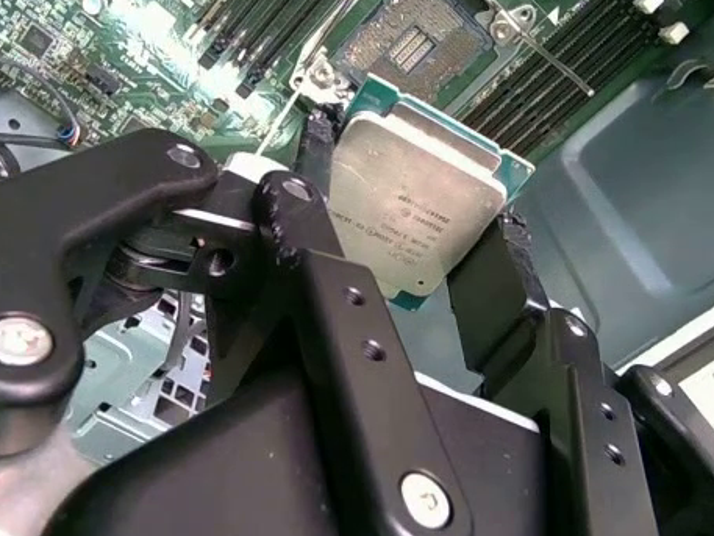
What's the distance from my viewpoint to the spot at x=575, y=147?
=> 307mm.
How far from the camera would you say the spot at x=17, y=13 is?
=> 271mm.
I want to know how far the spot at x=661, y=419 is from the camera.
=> 103mm.
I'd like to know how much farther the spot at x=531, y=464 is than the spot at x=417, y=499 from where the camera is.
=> 23mm.
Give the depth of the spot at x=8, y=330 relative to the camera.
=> 63mm.
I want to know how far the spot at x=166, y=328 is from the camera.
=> 280mm.
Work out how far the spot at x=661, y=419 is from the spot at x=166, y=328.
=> 224mm.
